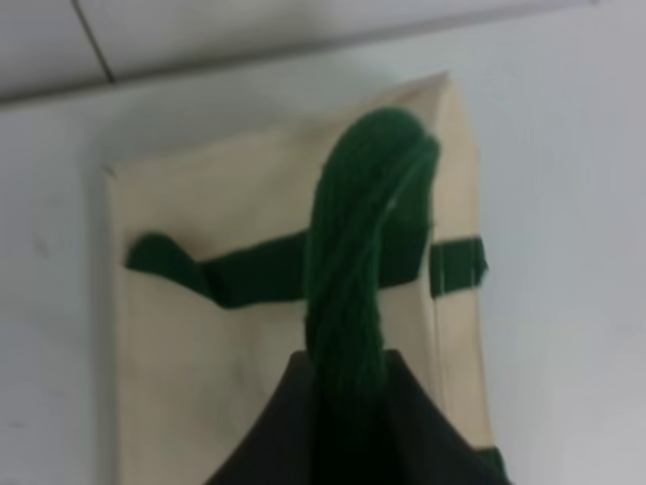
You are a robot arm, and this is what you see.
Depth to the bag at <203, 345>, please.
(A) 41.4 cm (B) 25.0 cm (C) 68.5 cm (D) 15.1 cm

(A) 41.4 cm

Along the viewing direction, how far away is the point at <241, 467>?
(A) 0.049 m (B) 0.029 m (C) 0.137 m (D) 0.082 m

(D) 0.082 m

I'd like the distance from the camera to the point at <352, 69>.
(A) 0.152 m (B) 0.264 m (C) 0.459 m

(C) 0.459 m

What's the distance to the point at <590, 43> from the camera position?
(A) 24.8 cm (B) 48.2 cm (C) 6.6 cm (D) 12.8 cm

(B) 48.2 cm

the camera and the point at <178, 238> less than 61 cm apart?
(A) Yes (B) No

(A) Yes

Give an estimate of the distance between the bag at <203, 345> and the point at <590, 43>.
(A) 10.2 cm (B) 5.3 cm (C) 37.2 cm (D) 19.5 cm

(C) 37.2 cm

